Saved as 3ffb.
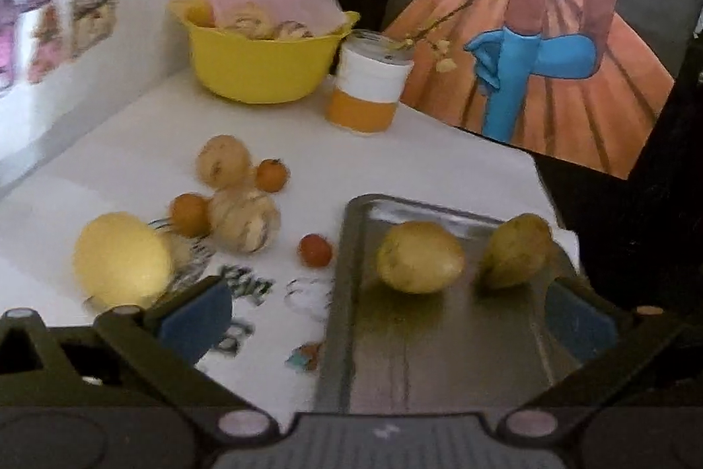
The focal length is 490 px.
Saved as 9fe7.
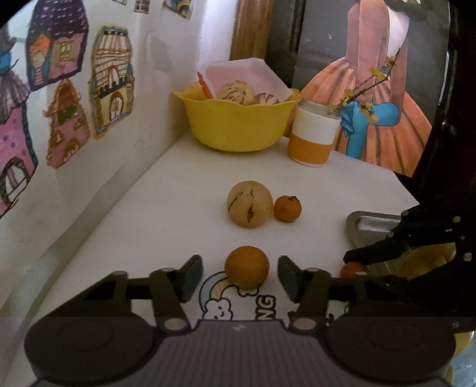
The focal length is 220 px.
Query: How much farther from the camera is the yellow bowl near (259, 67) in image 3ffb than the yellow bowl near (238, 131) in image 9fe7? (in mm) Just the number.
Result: 186
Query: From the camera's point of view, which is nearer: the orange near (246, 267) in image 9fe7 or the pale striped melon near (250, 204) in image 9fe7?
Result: orange
